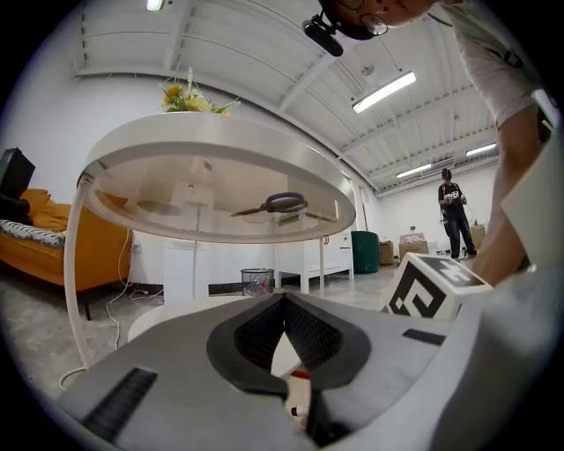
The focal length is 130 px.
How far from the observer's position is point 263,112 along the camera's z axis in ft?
6.415

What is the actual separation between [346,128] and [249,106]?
2.082 metres

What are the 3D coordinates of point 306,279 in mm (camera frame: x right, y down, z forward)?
(214, 493, 1158)

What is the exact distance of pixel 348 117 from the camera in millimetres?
2144

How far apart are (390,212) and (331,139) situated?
366.9 centimetres

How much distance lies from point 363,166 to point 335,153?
4.207 feet

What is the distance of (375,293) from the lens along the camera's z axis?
0.948m

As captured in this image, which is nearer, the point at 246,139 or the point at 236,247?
the point at 246,139

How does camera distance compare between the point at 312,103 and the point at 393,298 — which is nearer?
the point at 393,298

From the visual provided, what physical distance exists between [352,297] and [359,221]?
3.179 metres

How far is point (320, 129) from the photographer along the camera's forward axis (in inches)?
98.51

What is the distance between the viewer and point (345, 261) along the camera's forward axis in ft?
5.217

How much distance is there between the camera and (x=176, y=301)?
685 millimetres

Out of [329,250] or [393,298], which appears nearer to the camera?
[393,298]

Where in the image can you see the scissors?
(277, 205)

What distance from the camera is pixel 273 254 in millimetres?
1574

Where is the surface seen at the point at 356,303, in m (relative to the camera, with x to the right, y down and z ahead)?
(0.540, 0.571, 0.824)

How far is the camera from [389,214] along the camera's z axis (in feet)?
14.172
